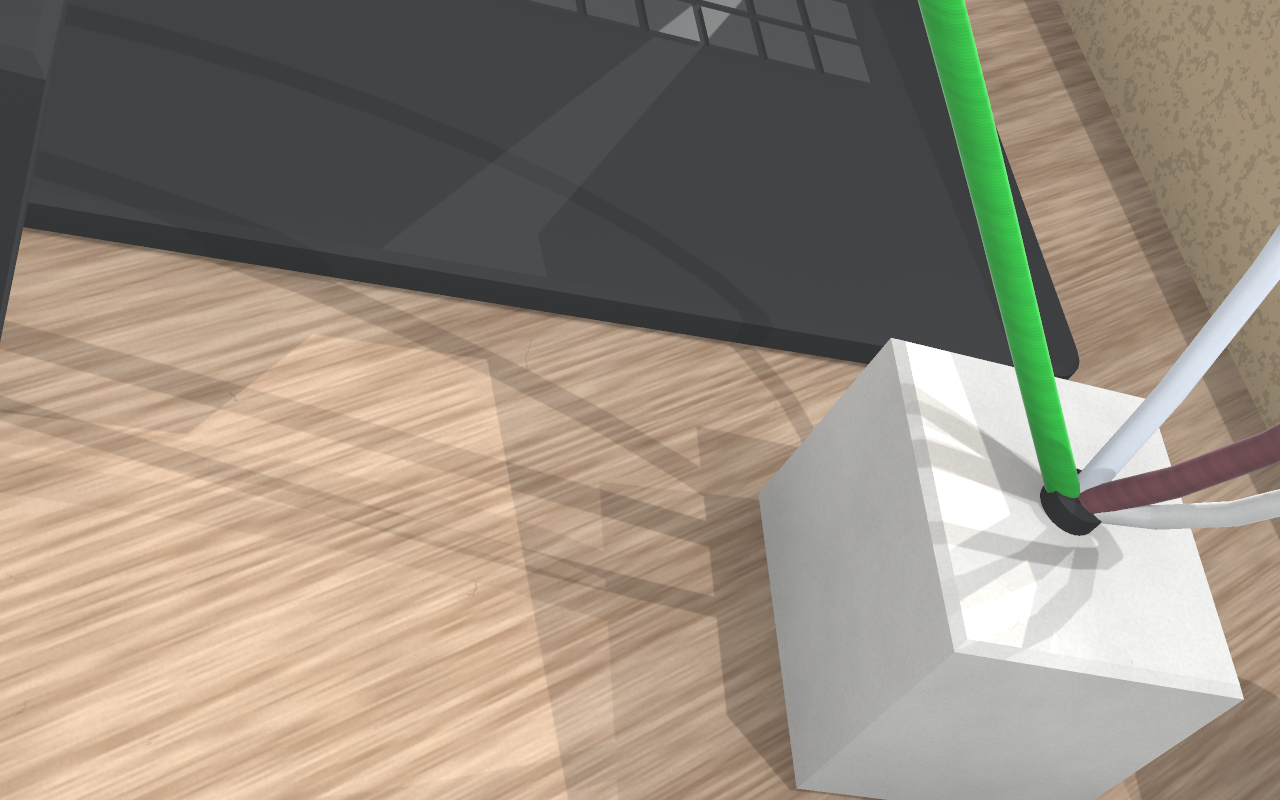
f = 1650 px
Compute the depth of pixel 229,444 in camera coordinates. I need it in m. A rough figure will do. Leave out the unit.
0.34
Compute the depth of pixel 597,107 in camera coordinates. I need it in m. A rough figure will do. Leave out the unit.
0.44
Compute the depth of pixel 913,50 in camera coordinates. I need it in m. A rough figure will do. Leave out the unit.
0.51
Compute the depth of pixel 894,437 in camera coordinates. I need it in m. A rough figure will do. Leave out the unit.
0.34
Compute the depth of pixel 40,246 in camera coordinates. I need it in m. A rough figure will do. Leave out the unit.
0.35
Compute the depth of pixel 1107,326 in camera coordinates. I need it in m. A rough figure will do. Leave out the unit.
0.49
